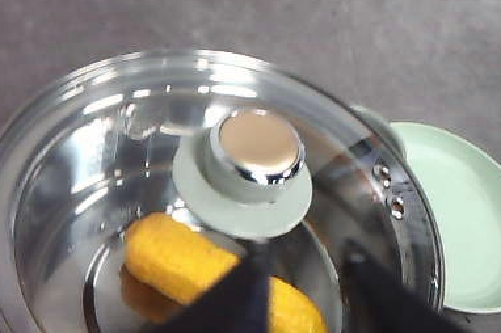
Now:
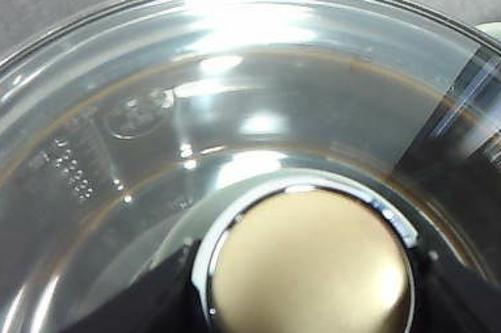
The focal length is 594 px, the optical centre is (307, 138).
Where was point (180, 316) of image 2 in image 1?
on the gripper
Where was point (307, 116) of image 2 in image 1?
hidden
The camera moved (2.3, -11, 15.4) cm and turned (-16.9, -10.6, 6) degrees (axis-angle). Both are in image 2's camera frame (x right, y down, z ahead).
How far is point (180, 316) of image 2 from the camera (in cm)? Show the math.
In image 1: it moves with the camera, so can't triangulate
Estimated depth ≈ 10.5 cm
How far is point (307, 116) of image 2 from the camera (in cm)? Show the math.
In image 1: hidden, so can't triangulate
Estimated depth ≈ 20.2 cm
